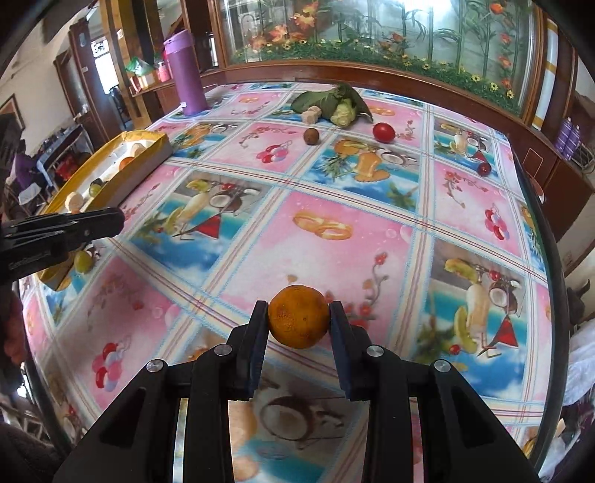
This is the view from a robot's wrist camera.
Q: closer one? the table at column 335, row 223 / the spot at pixel column 225, row 188
A: table at column 335, row 223
Q: Depth-wise, the red tomato at column 384, row 132 or the pale cube at column 311, row 114: which comes first?
A: red tomato
Q: From the camera, how far is the small dark red fruit at column 484, row 169, in cm? Leave out the unit.
A: 23.1
Q: What is the Euclidean distance between the leafy cabbage at column 344, row 108 and the pale cube at column 311, row 114, in cm? Leave out the unit.
A: 5.5
Q: Where along the depth axis is the orange at column 298, row 321, counting from the camera, in cm? Leave out the unit.
A: 10.2
Q: At what distance from the camera does the spot at pixel column 420, row 299 appear, in cm? Leave out the unit.
A: 15.1
Q: how about the leafy cabbage at column 344, row 108, is it farther than 50 centimetres from the camera
A: No
